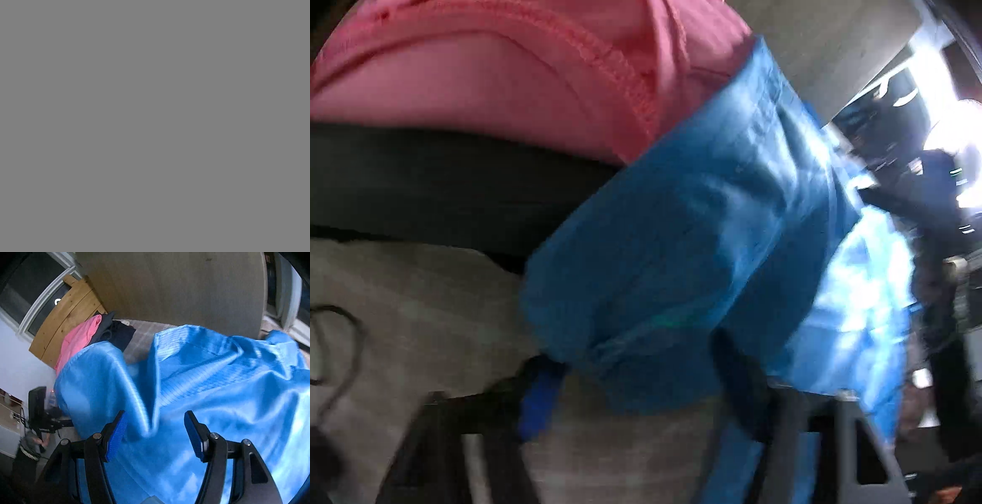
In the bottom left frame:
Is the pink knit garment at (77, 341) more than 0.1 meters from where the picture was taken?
Yep.
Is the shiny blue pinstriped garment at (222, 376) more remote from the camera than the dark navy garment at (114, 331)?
Nope.
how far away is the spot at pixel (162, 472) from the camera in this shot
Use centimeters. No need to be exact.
Approximately 15 centimeters.
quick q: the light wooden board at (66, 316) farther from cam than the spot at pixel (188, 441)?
Yep.
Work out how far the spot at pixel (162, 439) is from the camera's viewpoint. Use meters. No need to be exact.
That's 0.17 meters.
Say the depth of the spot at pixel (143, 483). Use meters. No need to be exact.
0.15 meters or so.
